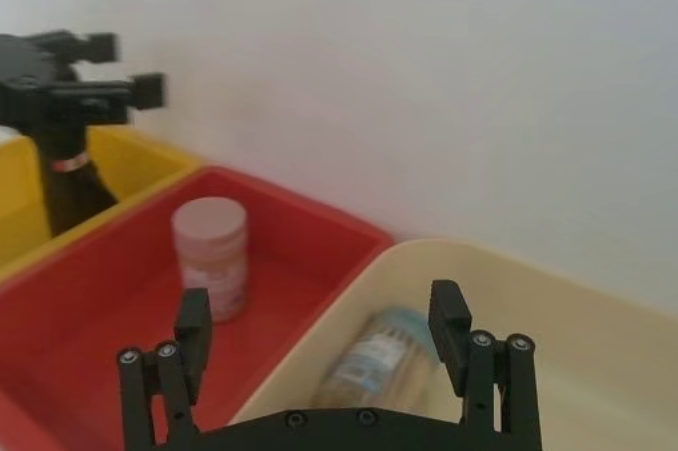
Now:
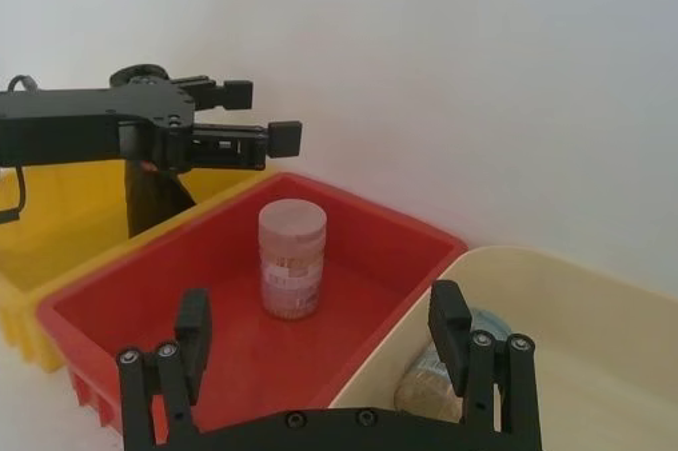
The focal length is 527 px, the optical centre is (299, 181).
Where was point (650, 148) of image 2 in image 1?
[566, 135]
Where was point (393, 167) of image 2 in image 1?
[316, 158]
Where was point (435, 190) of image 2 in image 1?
[360, 181]
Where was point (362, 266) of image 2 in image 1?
[291, 261]
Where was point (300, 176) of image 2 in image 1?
[223, 169]
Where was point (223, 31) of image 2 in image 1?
[136, 18]
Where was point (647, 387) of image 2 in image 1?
[573, 375]
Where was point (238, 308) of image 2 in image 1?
[159, 314]
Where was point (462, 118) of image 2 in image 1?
[380, 106]
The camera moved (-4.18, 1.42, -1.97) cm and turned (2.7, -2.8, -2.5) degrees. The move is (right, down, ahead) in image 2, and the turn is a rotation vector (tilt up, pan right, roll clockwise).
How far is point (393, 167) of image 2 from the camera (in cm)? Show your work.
In image 1: (316, 158)
Lens distortion: small
With the camera's turn undone = (316, 158) rotated by (-2.7, 2.8, 2.5) degrees = (342, 184)
Disparity in x = 342 - 393 = -51 px
Pixels from centre = 342 - 299 = 43 px
Depth = (focal length * move right - pixels from centre * move ahead) / disparity = (527 * (-4.18) - 43 * (-1.97)) / (-51) = (-2202.86 - (-84.71)) / (-51) = -2118.15 / (-51) = 41.5 cm
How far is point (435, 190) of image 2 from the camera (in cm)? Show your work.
In image 1: (360, 181)
Lens distortion: small
With the camera's turn undone = (360, 181) rotated by (-2.7, 2.8, 2.5) degrees = (386, 209)
Disparity in x = 386 - 435 = -49 px
Pixels from centre = 386 - 299 = 87 px
Depth = (focal length * move right - pixels from centre * move ahead) / disparity = (527 * (-4.18) - 87 * (-1.97)) / (-49) = (-2202.86 - (-171.39)) / (-49) = -2031.47 / (-49) = 41.5 cm
